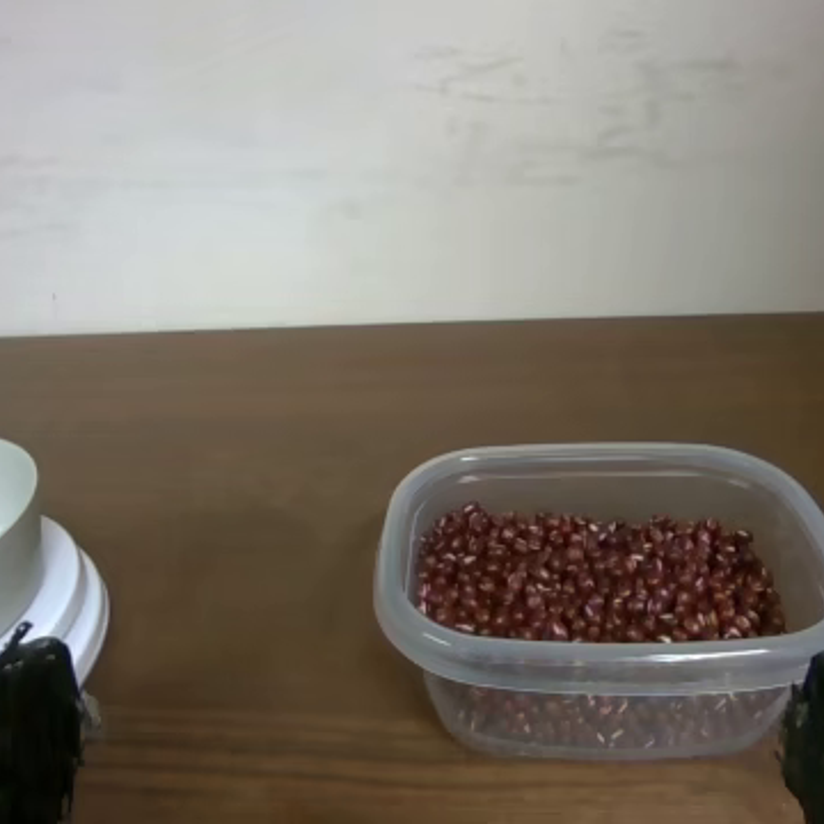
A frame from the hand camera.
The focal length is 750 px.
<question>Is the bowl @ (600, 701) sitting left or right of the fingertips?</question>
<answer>right</answer>
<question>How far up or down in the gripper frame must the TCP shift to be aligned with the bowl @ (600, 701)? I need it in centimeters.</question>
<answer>11 down</answer>
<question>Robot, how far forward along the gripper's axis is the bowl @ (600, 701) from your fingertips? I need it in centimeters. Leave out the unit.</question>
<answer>10</answer>
